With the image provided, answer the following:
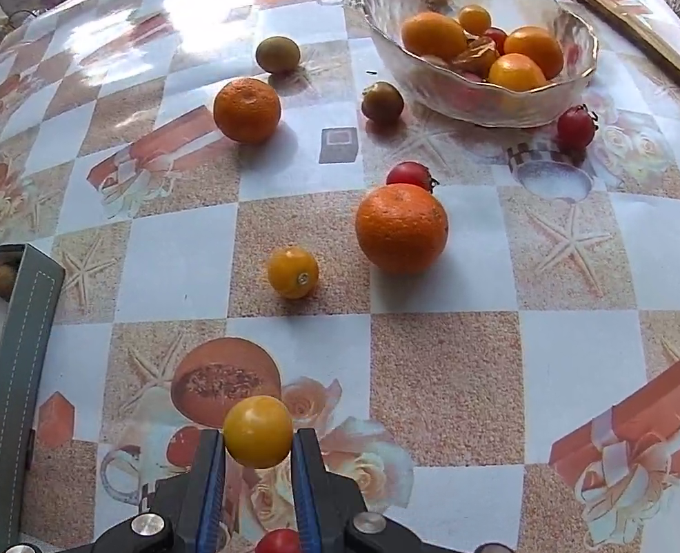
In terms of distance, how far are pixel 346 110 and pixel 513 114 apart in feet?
0.306

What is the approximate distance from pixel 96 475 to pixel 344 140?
0.709ft

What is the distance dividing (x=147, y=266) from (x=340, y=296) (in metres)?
0.104

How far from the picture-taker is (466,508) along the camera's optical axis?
145 mm

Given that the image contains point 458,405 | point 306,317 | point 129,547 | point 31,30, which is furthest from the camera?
point 31,30

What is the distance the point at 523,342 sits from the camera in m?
0.168

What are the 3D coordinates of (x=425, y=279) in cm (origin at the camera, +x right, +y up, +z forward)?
(3.8, -0.1, 18.5)

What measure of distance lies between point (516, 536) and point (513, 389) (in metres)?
0.060

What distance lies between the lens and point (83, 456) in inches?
6.72

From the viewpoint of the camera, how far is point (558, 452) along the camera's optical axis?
0.486ft

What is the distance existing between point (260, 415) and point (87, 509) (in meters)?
0.137

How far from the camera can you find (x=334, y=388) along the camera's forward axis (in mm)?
172

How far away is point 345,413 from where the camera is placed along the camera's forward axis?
0.547 ft

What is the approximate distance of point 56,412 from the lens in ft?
0.598

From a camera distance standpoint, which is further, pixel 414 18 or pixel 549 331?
pixel 414 18

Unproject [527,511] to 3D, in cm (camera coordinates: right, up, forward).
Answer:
(8.1, -8.9, 14.1)

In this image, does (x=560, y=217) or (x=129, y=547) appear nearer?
(x=129, y=547)

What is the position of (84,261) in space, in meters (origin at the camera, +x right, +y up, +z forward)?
(-0.149, 0.013, 0.218)

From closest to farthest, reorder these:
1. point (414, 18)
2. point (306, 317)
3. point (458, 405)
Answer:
point (458, 405) < point (306, 317) < point (414, 18)

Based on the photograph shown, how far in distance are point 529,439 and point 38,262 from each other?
0.260m

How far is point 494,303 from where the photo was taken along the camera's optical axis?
177mm

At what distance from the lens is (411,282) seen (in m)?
0.185

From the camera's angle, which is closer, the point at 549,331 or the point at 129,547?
the point at 129,547
